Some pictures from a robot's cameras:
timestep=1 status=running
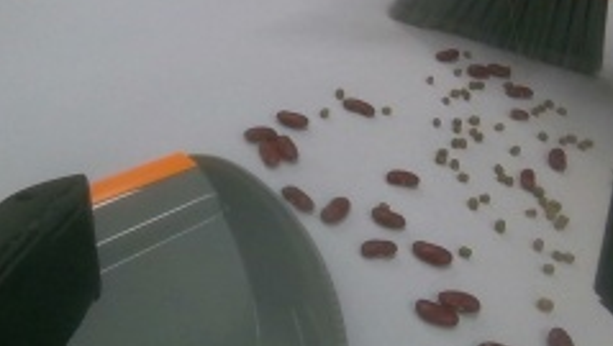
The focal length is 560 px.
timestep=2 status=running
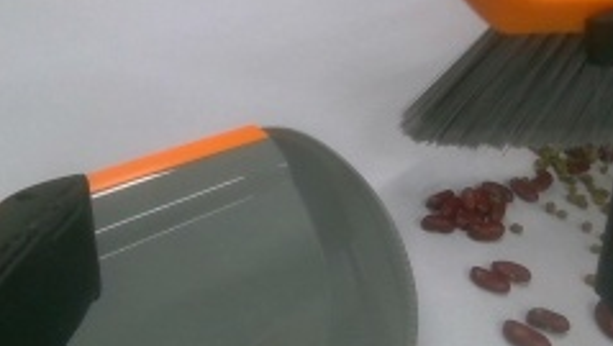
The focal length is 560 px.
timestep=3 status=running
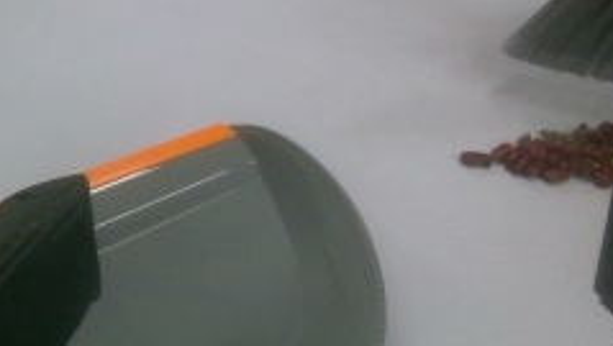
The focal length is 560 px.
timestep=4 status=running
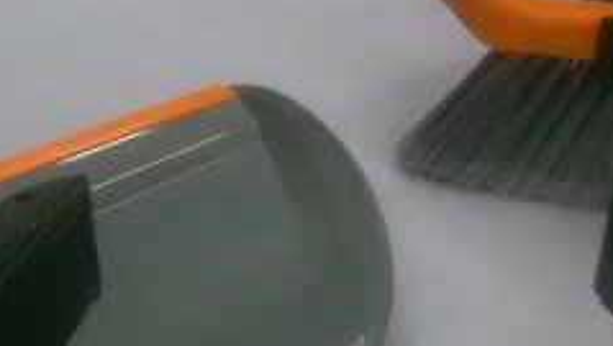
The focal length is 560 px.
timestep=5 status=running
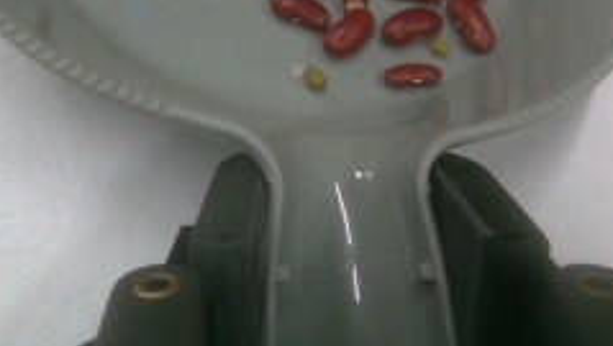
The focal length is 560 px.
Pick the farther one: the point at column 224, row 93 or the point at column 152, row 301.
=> point at column 224, row 93
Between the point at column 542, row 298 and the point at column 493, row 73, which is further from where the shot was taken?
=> point at column 493, row 73
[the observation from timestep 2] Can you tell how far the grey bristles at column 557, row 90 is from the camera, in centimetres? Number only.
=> 23.2
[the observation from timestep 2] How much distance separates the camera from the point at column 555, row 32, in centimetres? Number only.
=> 21.1
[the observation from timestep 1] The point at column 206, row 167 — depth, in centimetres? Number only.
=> 23.3
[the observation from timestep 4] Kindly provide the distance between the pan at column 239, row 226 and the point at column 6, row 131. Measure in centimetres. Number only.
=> 10.2
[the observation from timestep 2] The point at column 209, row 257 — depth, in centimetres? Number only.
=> 20.9
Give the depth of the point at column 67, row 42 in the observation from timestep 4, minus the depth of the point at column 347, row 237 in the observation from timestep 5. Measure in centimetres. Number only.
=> 17.4
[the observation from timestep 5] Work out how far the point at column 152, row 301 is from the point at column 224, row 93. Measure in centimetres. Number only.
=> 5.7
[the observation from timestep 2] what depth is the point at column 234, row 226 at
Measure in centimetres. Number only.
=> 22.1
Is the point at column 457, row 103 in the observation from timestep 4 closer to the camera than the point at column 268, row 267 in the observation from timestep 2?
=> No
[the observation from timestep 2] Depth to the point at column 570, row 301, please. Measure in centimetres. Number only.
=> 22.8
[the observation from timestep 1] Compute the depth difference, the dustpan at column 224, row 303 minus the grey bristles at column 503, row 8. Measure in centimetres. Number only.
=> -21.5
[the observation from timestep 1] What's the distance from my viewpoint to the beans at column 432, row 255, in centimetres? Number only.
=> 22.8
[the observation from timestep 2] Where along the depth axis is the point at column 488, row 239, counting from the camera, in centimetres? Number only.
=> 24.4
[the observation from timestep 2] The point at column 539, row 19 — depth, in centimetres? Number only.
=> 20.1
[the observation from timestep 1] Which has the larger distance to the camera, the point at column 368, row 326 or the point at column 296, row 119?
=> point at column 296, row 119
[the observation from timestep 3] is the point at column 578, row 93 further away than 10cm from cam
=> Yes
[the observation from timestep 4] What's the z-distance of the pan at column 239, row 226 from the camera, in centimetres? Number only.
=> 20.1
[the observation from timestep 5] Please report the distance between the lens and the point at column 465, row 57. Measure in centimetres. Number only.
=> 13.4
